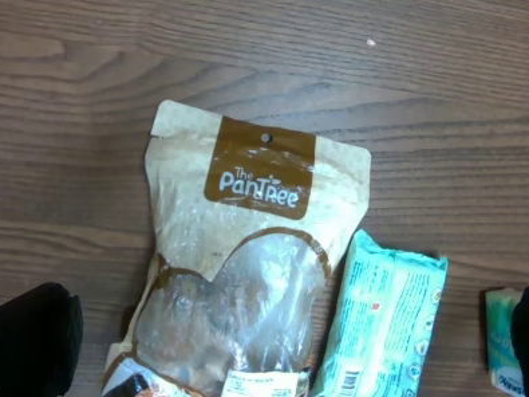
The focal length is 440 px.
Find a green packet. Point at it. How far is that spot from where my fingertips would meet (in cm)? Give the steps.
Where the fingertips would meet: at (278, 310), depth ≈ 9.5 cm
Green packet: at (393, 285), depth ≈ 30.4 cm
Forward = object depth - fingertip depth = 30.4 - 9.5 = 20.9 cm
Right of the fingertips ≈ 7.8 cm
Down from the fingertips ≈ 5.6 cm
Total distance = √(forward² + right² + down²) = √(20.9² + 7.8² + 5.6²) = 23.0 cm
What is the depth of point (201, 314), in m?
0.275
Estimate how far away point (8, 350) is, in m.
0.073
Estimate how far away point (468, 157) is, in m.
0.343
